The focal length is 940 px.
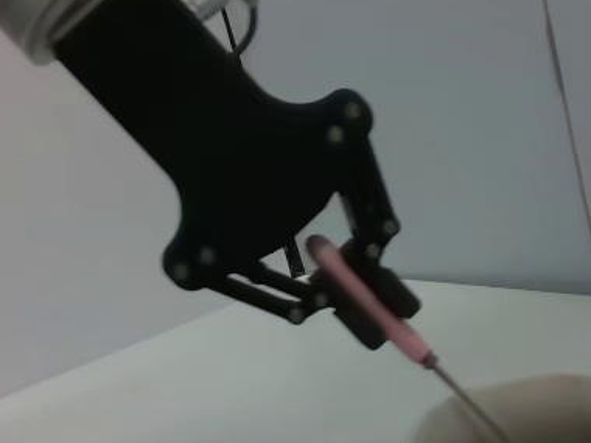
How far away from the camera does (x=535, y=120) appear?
2.310 ft

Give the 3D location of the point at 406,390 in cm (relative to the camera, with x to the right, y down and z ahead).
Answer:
(7.3, 11.1, 61.0)

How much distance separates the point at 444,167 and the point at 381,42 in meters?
0.121

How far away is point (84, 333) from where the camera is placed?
919 mm

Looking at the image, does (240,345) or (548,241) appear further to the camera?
(240,345)

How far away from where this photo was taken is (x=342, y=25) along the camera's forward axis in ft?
2.837

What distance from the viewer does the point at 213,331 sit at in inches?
35.69

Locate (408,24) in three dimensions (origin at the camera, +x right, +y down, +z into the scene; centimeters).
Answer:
(9.4, -16.3, 79.1)

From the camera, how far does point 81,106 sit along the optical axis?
0.915m

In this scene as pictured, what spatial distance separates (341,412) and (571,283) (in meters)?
0.234

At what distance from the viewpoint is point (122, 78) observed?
33.6 centimetres

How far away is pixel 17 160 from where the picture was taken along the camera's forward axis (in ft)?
2.907

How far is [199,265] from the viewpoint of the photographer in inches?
13.86

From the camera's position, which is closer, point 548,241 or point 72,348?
point 548,241

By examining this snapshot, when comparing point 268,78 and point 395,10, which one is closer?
point 395,10

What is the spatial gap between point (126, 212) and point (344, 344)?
299mm

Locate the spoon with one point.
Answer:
[374, 306]

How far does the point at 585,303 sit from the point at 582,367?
0.126 m
